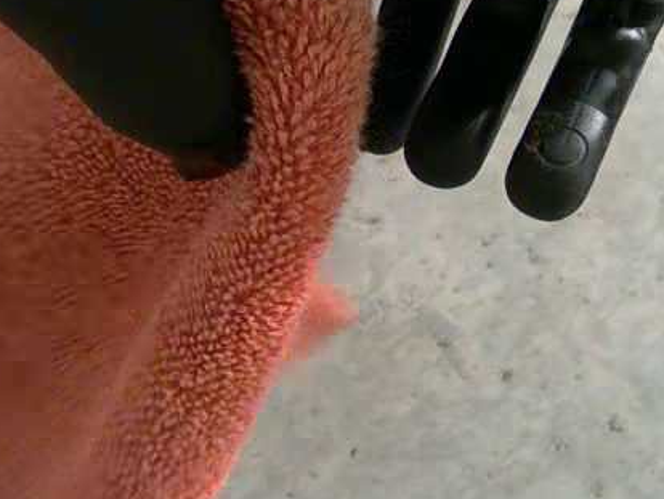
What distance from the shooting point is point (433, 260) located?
574 millimetres

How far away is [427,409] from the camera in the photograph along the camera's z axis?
551 millimetres

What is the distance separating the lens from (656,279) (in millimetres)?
592

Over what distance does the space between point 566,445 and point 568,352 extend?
0.262ft

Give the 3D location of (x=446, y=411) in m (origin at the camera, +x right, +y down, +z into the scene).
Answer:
(0.099, 0.139, 0.552)

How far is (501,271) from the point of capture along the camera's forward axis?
578mm

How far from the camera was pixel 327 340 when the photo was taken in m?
0.55

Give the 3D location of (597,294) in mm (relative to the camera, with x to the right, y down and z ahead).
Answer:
(247, 42, 584)

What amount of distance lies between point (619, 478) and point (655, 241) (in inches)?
8.68

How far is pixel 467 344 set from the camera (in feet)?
1.85

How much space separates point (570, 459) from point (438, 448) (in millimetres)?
118

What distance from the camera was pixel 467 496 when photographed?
1.780 ft

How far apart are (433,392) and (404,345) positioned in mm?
46

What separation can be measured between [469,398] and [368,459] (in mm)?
101

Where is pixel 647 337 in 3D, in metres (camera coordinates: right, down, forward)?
(0.292, 0.082, 0.581)

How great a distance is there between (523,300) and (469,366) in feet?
0.26

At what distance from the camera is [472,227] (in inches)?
22.94

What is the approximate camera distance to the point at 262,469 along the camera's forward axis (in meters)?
0.53
